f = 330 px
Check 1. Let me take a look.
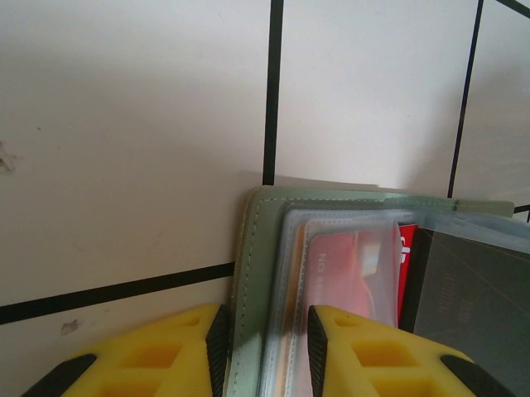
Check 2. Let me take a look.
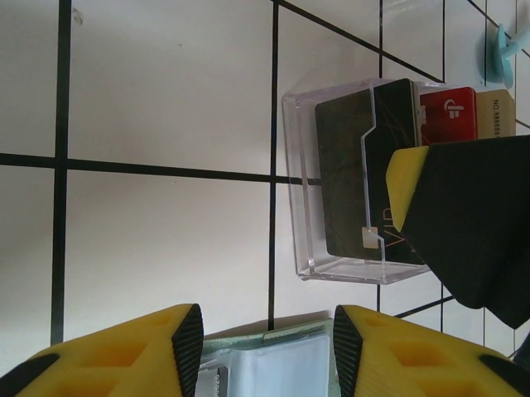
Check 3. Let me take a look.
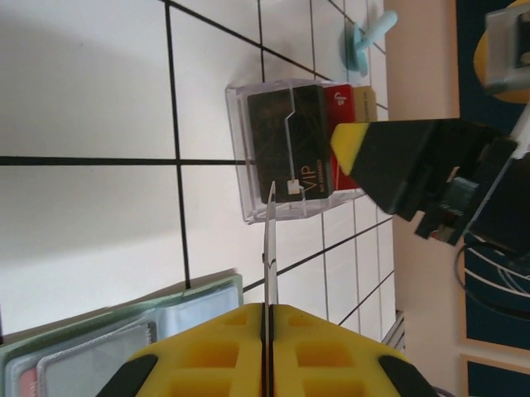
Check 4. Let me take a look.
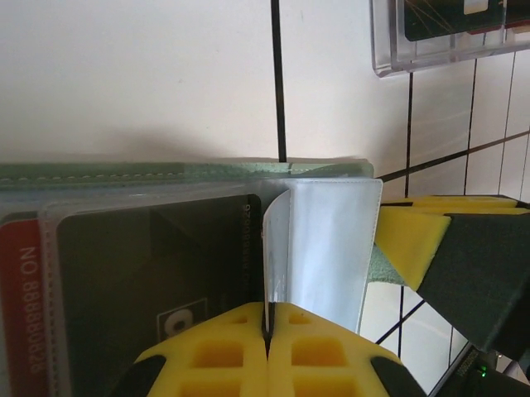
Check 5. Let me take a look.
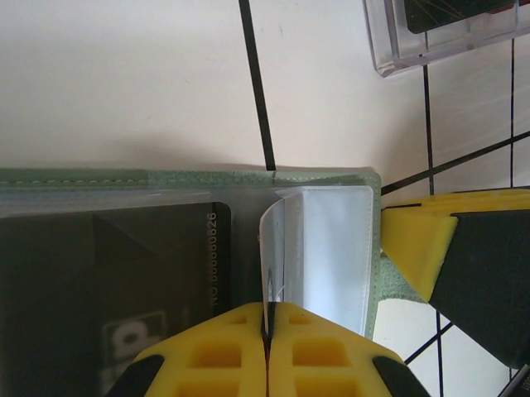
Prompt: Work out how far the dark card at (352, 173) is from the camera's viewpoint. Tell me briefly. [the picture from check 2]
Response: About 17.8 centimeters from the camera.

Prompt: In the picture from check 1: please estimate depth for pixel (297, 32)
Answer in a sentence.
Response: I'd estimate 8.9 centimeters.

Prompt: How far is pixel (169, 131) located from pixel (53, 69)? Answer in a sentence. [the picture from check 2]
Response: I'd say 4.7 centimeters.

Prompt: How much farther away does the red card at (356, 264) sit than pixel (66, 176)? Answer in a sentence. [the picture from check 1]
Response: That's about 4.0 centimeters.

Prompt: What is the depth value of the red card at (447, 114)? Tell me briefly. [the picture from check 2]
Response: Estimated at 19.6 centimeters.

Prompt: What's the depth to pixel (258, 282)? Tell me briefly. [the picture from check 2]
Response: Estimated at 17.3 centimeters.

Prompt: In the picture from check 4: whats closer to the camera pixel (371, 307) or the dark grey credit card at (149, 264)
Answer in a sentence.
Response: The dark grey credit card at (149, 264) is closest.

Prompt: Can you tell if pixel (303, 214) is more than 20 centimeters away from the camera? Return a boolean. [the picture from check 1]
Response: false

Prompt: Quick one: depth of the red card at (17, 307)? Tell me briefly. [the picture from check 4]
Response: 7.0 centimeters.

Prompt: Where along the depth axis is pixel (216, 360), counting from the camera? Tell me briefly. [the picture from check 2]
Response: Roughly 15.0 centimeters.

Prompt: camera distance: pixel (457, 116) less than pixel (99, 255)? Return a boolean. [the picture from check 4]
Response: false

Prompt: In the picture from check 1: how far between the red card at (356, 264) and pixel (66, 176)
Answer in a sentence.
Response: My estimate is 8.5 centimeters.

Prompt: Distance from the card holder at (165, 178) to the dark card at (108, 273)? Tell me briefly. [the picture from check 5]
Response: Approximately 3.1 centimeters.

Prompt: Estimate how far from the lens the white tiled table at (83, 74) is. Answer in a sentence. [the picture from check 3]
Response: That's 16.0 centimeters.

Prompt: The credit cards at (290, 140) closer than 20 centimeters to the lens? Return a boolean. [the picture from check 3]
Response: false

